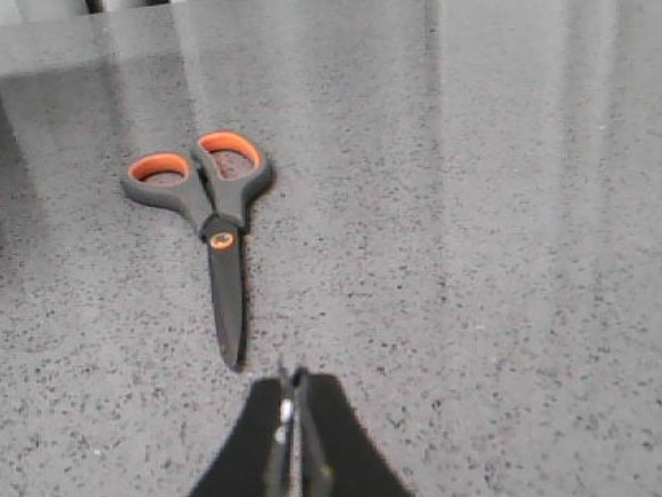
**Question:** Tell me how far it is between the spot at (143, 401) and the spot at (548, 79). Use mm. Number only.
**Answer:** 343

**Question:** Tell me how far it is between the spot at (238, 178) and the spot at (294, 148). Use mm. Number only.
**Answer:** 62

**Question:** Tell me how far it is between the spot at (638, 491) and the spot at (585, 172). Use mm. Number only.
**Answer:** 198

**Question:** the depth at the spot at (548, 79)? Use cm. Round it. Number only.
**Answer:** 51

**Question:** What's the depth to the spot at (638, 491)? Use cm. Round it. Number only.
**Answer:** 24

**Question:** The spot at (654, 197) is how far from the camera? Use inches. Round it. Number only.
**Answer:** 15

